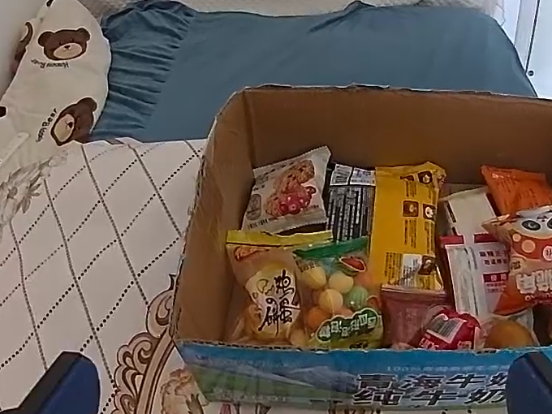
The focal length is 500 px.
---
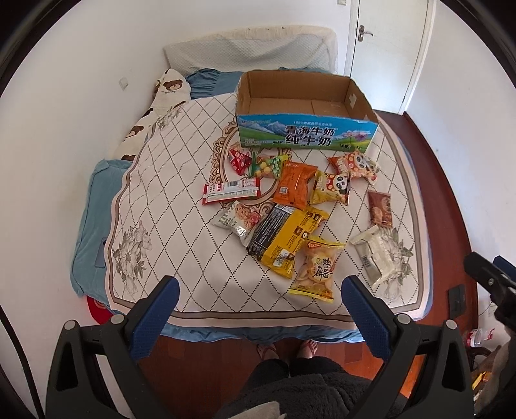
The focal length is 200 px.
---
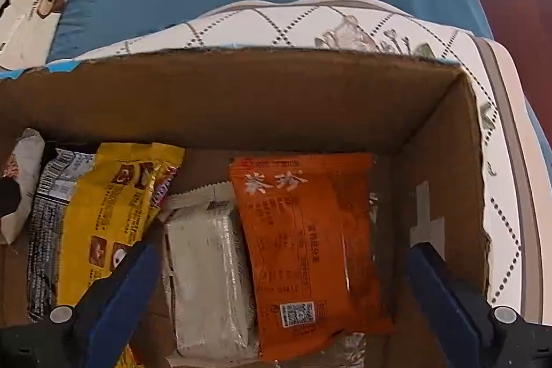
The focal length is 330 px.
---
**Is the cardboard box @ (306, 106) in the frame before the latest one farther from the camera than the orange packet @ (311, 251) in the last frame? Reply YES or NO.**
YES

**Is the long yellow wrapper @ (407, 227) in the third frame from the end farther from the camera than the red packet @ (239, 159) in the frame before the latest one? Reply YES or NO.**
NO

